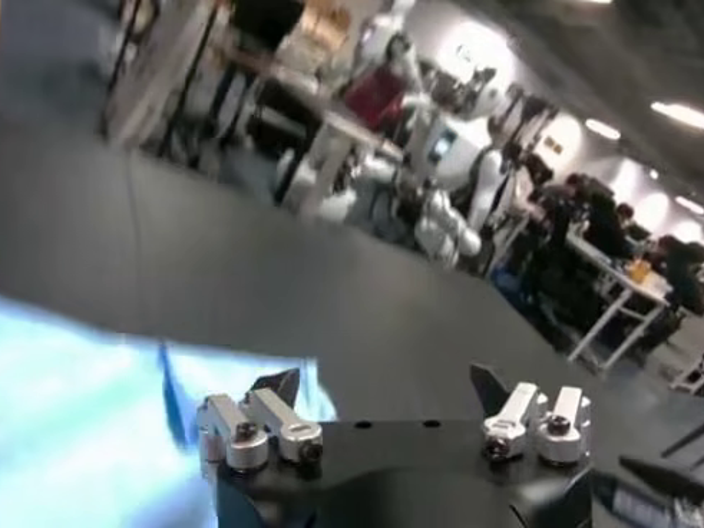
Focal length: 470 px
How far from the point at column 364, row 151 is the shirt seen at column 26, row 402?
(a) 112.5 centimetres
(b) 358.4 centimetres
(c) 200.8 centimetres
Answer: c
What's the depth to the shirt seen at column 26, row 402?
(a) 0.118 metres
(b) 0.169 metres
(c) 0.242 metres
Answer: c
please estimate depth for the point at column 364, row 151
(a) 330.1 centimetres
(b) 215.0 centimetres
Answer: b
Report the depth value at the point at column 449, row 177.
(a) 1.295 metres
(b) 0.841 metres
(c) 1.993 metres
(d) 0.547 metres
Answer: c
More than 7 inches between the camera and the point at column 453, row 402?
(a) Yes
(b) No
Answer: a
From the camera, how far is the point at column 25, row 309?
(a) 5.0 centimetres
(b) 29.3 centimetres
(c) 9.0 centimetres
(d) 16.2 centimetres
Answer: b
